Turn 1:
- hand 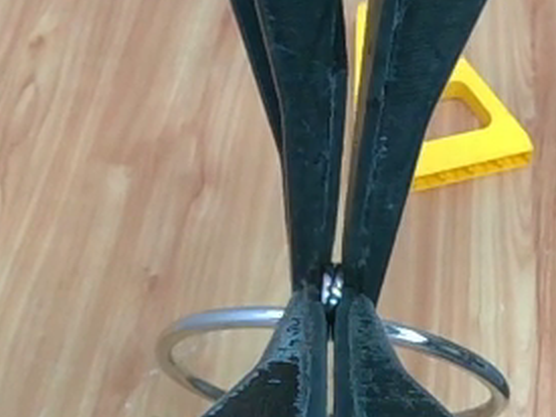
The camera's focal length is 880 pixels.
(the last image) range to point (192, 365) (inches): 16.7
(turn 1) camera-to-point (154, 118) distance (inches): 19.7
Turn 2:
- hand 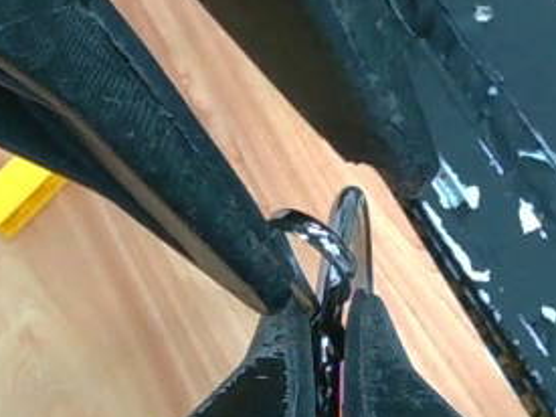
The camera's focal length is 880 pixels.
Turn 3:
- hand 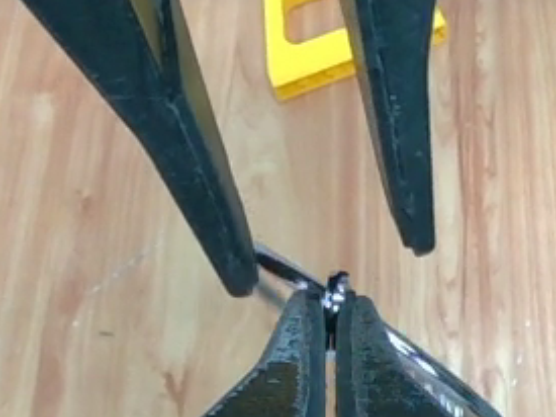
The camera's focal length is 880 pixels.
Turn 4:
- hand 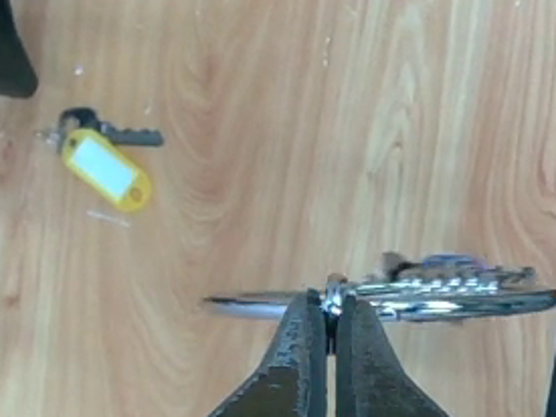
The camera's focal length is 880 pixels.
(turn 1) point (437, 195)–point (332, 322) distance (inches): 13.3
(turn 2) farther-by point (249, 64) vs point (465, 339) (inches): 2.5
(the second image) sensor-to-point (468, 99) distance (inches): 16.0
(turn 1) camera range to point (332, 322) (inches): 5.1
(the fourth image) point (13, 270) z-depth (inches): 17.1
